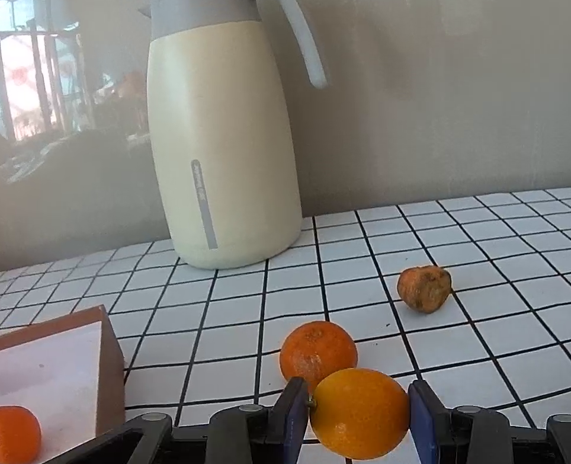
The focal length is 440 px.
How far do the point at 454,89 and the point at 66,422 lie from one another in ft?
1.624

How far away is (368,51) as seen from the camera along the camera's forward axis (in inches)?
18.17

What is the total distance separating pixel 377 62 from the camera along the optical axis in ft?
1.527

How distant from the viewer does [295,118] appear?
49.1cm

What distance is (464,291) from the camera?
1.007ft

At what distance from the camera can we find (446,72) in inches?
18.30

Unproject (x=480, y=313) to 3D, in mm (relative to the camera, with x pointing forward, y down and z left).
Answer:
(276, 54, -131)

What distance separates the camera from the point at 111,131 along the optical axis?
0.500 meters

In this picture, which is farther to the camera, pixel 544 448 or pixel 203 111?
pixel 203 111

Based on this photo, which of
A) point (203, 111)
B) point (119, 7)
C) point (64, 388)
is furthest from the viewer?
point (119, 7)

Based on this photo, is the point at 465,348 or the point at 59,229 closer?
the point at 465,348

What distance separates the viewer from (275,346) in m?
0.286

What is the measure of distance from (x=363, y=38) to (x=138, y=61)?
255 mm

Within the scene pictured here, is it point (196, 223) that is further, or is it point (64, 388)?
point (196, 223)

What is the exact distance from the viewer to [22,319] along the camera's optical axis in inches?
15.19

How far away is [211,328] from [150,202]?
26.1cm

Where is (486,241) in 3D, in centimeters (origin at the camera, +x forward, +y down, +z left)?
(37.5, 0.6, -18.1)

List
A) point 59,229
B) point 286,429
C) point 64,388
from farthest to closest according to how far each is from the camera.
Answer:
point 59,229 > point 64,388 > point 286,429

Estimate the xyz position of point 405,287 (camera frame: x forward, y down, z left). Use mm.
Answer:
(283, 36, -79)

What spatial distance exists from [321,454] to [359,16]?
0.434 meters

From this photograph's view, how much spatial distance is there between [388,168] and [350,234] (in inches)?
4.83

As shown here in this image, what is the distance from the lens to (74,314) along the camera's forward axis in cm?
27.4

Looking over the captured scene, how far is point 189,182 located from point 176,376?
167mm
